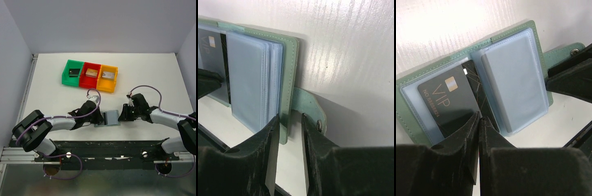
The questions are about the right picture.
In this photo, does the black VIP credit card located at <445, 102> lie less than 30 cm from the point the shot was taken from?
Yes
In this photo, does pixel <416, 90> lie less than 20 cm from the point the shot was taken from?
Yes
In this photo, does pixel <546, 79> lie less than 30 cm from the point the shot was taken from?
Yes
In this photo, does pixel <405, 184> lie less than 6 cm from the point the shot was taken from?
Yes
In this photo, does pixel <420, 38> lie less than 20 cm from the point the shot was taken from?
Yes
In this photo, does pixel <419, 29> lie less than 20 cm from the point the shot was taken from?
Yes
